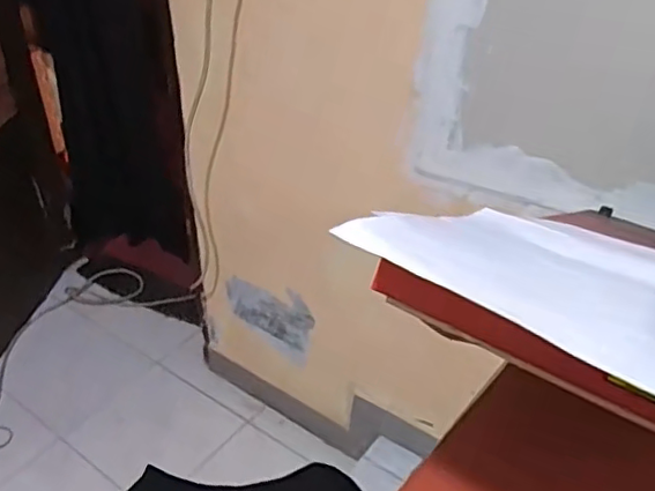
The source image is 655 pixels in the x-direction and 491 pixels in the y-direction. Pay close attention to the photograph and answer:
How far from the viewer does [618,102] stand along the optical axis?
919 millimetres

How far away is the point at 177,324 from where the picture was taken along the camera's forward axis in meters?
2.131

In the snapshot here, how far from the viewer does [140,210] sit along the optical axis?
248.8cm

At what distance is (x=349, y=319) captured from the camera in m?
1.665

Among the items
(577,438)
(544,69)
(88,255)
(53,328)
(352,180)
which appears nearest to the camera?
(577,438)

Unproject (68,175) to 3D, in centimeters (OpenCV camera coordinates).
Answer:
(-92.2, -25.1, 225.9)

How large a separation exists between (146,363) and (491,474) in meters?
1.364

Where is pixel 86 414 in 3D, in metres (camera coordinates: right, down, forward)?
(-0.708, 0.495, 1.836)

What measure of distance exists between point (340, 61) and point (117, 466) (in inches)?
45.70

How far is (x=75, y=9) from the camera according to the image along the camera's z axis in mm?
2150

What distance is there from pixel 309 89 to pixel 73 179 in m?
1.221

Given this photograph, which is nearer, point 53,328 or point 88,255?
point 53,328

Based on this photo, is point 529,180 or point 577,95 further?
point 529,180

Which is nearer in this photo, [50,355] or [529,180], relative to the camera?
[529,180]

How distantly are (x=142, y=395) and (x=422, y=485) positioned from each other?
4.574 ft

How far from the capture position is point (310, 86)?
1436mm

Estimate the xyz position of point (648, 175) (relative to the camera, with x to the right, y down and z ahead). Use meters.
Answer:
(0.412, -0.089, 0.954)

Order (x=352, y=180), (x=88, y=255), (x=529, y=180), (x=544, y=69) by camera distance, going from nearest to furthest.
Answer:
(x=544, y=69) → (x=529, y=180) → (x=352, y=180) → (x=88, y=255)

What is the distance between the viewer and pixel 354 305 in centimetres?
165.2

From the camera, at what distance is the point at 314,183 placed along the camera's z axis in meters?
1.570

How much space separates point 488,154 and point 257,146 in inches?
21.86

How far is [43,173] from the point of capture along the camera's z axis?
6.851 ft

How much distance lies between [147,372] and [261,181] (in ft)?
2.582
